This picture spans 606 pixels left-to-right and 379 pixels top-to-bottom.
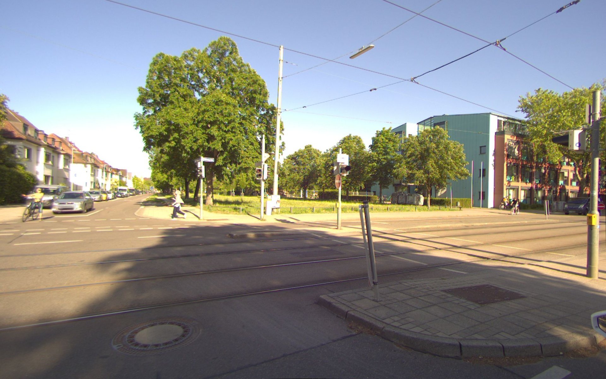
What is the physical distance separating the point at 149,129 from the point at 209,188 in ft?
21.8

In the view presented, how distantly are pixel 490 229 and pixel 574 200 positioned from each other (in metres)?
30.8

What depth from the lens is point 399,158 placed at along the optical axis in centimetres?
3830

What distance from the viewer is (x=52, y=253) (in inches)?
269

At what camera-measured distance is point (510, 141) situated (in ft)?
149

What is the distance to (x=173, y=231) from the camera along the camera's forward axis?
11258mm

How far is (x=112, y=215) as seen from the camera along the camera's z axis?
18.0 metres

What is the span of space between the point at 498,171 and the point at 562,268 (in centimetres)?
4457

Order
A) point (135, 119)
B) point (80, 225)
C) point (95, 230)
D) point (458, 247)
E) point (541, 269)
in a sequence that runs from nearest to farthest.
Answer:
point (541, 269)
point (458, 247)
point (95, 230)
point (80, 225)
point (135, 119)

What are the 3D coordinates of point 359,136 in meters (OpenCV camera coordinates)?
(8.93, -8.79, 51.18)

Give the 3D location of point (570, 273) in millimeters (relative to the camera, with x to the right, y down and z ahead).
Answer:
(5168, 1537, 6060)

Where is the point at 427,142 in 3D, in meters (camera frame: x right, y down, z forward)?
(14.25, -5.55, 36.18)

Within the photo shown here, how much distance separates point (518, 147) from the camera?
4633 cm

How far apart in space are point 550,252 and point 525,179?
47203mm

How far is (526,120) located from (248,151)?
41806mm

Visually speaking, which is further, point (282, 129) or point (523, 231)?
point (282, 129)

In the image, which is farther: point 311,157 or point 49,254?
point 311,157

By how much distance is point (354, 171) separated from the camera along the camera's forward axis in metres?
47.5

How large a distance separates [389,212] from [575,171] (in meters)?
50.7

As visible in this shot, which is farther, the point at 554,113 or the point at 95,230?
the point at 554,113

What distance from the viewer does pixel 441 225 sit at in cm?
1493

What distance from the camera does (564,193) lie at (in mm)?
53225

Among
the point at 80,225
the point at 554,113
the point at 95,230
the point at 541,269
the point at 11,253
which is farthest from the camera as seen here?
the point at 554,113
